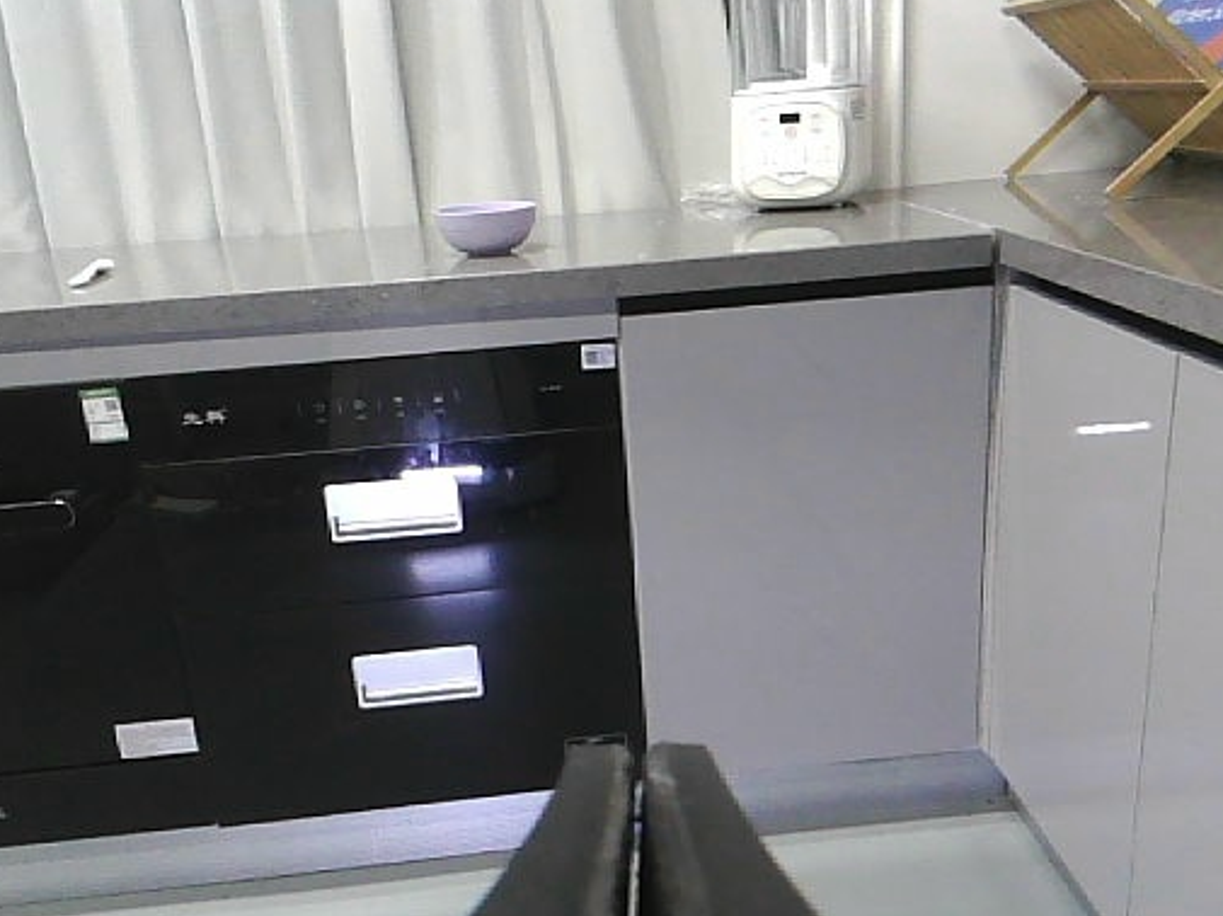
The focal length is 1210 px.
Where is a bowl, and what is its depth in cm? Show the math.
Position in the image: (487, 226)
Edge pixels: (439, 229), (529, 229)
Span in pixels = 529 - 439 = 90 px
Real span ~ 11.2 cm
Distance = focal length * real span / span in pixels = 1210 * 11.2 / 90 = 150.6 cm
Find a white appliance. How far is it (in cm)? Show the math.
Position in the image: (800, 39)
Edge pixels: (732, 99), (868, 99)
Span in pixels = 868 - 732 = 136 px
Real span ~ 19.2 cm
Distance = focal length * real span / span in pixels = 1210 * 19.2 / 136 = 170.8 cm
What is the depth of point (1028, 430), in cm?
140.5
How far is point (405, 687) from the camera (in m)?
1.601
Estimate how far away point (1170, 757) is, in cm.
113.0
